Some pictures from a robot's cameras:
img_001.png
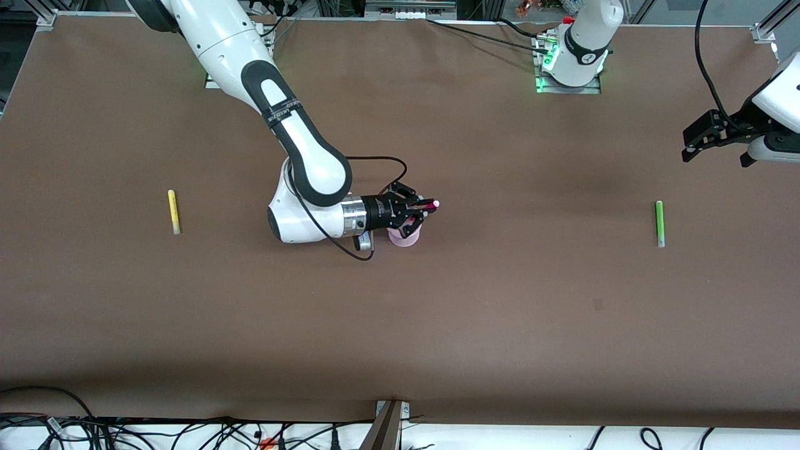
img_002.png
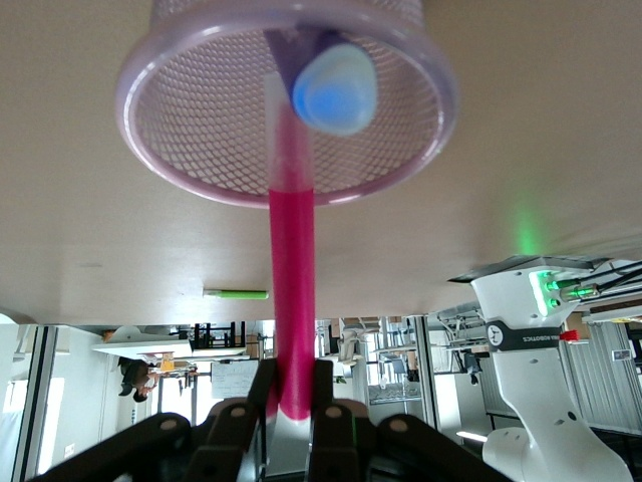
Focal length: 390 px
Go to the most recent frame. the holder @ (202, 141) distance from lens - 12.6 cm
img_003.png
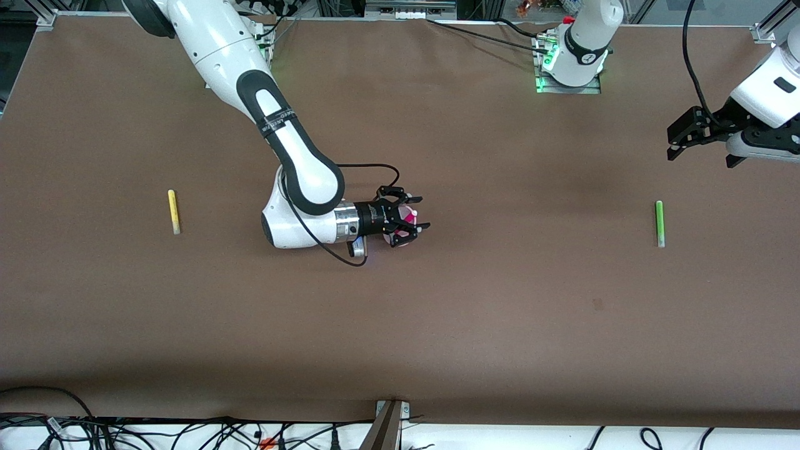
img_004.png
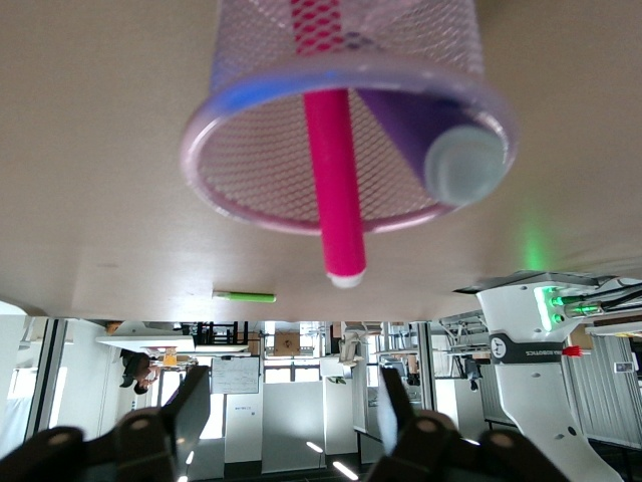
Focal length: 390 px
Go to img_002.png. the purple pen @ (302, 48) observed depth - 8.9 cm
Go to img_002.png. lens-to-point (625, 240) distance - 59.9 cm
